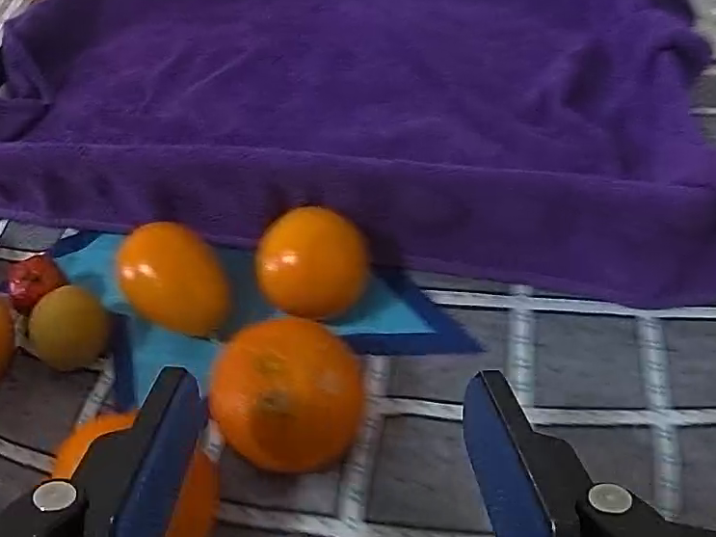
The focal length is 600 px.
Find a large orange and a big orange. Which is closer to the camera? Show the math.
Large orange: pixel (288, 394), depth ≈ 13.9 cm
Big orange: pixel (309, 259), depth ≈ 17.1 cm
Comparison: 13.9 < 17.1
Answer: large orange
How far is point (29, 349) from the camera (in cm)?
18.5
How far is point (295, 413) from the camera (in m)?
0.138
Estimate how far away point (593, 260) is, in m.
0.171
